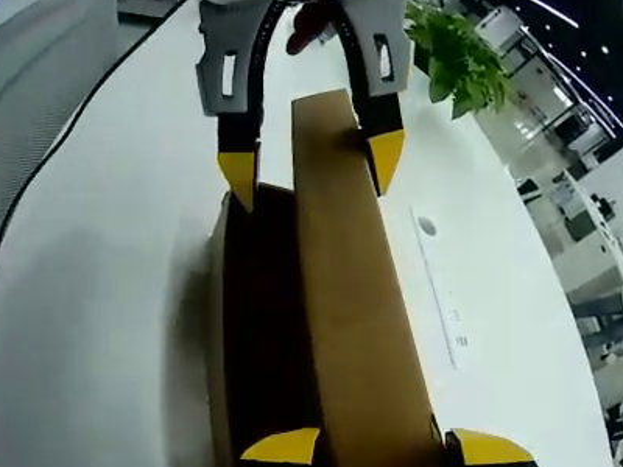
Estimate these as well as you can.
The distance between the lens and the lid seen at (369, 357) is 11 cm.
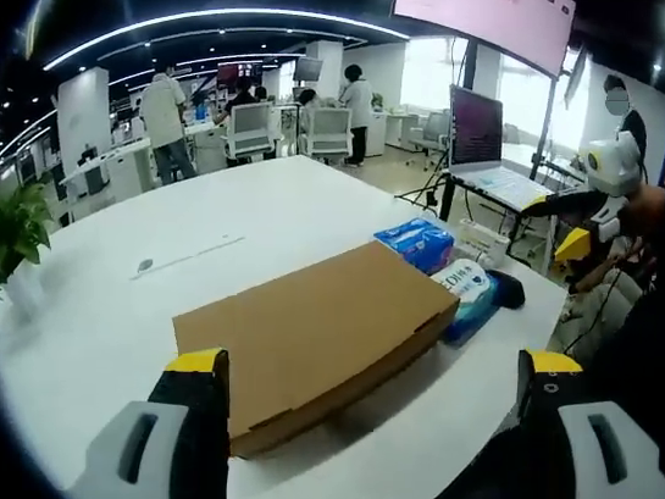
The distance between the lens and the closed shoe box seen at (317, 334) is 24 cm.
